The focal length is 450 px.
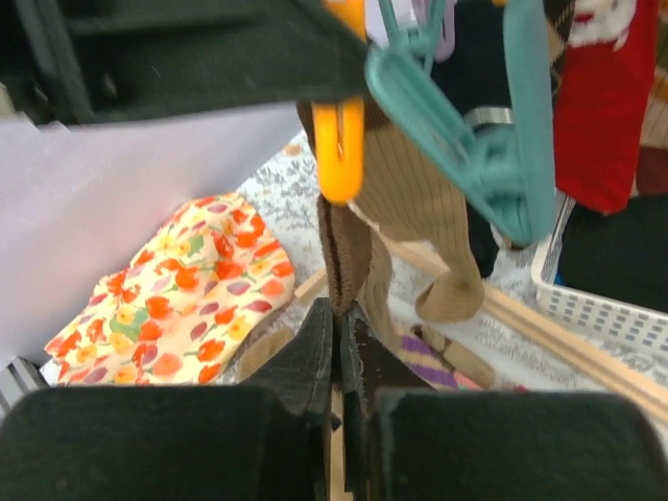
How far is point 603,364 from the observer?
1.383ft

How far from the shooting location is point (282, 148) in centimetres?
80.3

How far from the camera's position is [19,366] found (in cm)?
65.3

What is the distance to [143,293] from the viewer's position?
59.0cm

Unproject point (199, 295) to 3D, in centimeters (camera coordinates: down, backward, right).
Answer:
(5.9, -58.9, -17.4)

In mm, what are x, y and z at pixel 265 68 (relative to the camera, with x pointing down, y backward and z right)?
(-51, -128, -19)

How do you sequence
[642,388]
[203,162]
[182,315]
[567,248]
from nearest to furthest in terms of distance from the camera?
[642,388], [567,248], [182,315], [203,162]

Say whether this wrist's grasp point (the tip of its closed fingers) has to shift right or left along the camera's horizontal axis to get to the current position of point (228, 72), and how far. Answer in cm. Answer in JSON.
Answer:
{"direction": "left", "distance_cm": 3.1}

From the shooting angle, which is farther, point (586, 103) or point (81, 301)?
point (81, 301)

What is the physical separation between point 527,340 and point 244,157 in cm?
55.5

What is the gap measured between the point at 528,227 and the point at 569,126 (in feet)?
1.018

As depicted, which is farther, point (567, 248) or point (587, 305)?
point (567, 248)

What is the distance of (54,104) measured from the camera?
11.8 cm

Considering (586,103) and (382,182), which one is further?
(586,103)

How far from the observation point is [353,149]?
0.459ft

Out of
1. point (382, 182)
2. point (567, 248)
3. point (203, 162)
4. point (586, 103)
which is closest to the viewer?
point (382, 182)

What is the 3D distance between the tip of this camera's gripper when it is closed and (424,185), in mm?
143

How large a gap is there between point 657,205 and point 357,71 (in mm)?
439

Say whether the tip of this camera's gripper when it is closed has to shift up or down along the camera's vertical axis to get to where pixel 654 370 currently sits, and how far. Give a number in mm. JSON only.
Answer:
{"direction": "down", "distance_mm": 99}

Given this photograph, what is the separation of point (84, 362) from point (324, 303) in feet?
1.920

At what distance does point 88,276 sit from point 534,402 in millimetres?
766

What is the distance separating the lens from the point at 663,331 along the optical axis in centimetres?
40.2

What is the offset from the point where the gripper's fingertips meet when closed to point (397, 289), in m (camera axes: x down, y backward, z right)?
(0.029, -0.418, 0.078)

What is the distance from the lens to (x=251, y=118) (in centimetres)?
77.7

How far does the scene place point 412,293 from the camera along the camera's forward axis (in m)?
0.558

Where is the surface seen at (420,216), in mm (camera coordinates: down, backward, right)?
(-22, -299, 57)

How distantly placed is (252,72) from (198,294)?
49.8 centimetres
